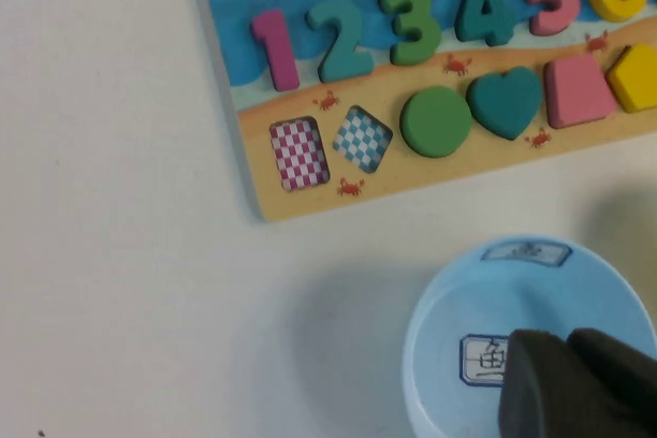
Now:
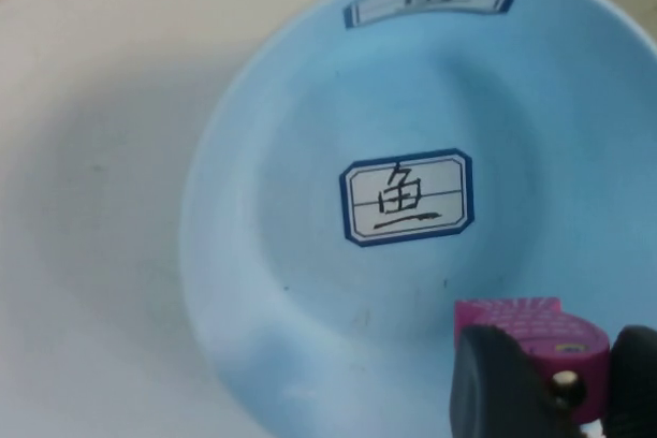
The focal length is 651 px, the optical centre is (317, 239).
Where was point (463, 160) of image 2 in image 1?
hidden
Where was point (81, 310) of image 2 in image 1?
[299, 396]
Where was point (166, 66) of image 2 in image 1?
[374, 265]
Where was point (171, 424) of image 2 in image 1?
out of view
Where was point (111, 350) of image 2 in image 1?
[311, 425]
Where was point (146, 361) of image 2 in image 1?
[330, 436]
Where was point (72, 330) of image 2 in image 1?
[292, 407]
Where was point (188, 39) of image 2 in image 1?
[388, 254]
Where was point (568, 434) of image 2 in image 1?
on the gripper
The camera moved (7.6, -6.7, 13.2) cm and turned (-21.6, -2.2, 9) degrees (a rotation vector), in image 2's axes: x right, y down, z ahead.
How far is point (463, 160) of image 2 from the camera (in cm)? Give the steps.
Match in image 1: hidden, so can't triangulate
Depth by eye ~ 19.3 cm
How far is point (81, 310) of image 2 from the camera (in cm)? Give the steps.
Match in image 1: (299, 396)
Lens distortion: small
Corrected for the turn = (299, 396) rotated by (21.6, 2.2, -9) degrees = (329, 147)
Disparity in x = 329 - 81 = 248 px
Pixels from centre = 329 - 317 = 12 px
Depth = (focal length * move right - pixels from centre * move ahead) / disparity = (651 * 7.6 - 12 * 13.2) / 248 = (4947.6 - 158.4) / 248 = 4789.2 / 248 = 19.3 cm
